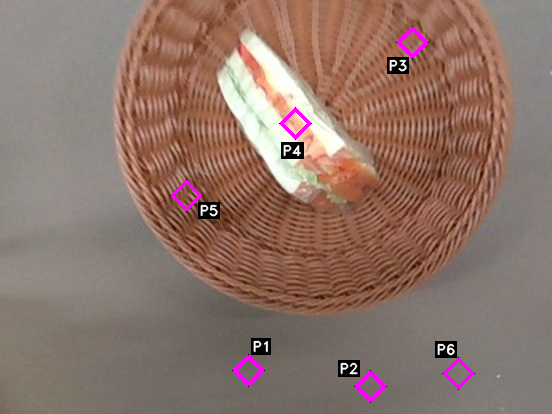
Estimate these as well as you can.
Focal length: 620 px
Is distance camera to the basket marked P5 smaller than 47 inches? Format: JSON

{"value": true}

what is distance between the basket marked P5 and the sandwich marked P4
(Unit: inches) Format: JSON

{"value_in": 5.6}

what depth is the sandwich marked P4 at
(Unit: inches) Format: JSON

{"value_in": 16.4}

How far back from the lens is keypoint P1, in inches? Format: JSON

{"value_in": 22.7}

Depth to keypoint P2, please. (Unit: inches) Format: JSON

{"value_in": 22.5}

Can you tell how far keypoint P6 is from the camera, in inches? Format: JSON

{"value_in": 22.1}

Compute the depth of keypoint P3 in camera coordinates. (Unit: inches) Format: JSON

{"value_in": 19.2}

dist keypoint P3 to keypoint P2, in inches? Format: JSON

{"value_in": 12.2}

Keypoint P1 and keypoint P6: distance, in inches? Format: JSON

{"value_in": 7.8}

